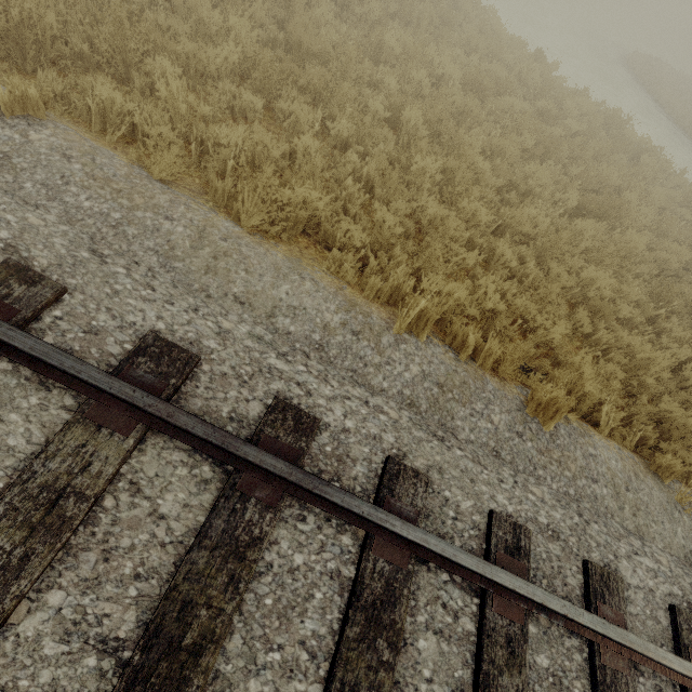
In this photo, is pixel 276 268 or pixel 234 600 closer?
pixel 234 600

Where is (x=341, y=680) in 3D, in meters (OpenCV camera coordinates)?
(-0.03, 1.88, 1.94)

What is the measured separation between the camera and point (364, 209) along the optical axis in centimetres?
522

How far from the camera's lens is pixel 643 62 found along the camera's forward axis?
939 inches

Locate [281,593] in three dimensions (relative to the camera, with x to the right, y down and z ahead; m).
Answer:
(-0.38, 1.47, 2.06)

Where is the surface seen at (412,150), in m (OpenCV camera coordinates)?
(1.04, -3.06, 5.43)

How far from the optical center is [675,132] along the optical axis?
18.7m

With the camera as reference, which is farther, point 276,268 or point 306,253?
point 306,253

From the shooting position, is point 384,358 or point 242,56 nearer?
point 384,358

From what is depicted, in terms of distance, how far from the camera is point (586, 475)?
12.0ft

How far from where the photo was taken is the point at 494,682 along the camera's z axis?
2.23 meters

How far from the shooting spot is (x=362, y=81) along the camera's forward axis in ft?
20.7

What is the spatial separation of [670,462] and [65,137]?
738 cm

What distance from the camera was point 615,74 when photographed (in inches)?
797

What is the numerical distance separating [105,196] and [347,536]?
11.2 ft

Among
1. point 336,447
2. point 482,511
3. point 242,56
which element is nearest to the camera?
point 336,447

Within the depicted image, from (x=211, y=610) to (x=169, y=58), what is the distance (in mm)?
6129

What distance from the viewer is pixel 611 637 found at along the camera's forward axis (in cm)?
249

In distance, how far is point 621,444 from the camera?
4562mm

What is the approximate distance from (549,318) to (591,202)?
4331mm

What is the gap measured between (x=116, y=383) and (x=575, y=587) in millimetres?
3762

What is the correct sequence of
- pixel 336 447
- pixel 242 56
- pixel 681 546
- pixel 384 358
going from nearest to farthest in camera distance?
pixel 336 447, pixel 384 358, pixel 681 546, pixel 242 56

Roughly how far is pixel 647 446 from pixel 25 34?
908cm
